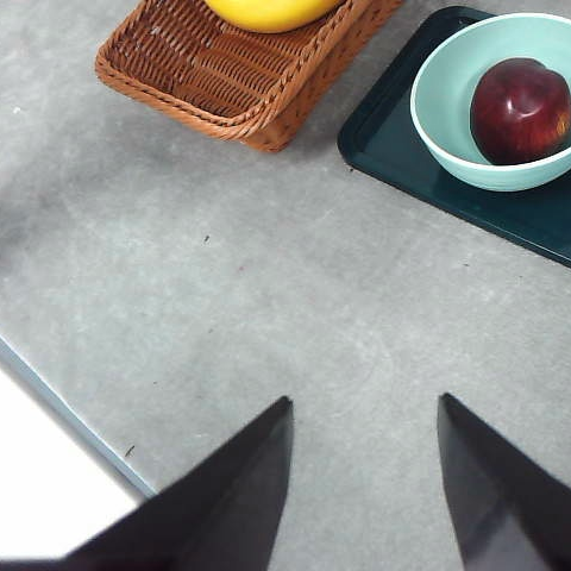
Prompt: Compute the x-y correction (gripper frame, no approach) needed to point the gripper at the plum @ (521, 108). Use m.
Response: right: 0.092 metres / up: 0.054 metres

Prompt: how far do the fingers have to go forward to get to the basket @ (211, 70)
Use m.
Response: about 0.405 metres

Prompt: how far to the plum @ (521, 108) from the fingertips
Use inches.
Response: about 9.8 inches

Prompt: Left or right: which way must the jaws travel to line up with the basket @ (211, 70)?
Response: left

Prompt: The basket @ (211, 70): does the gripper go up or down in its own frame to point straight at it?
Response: up

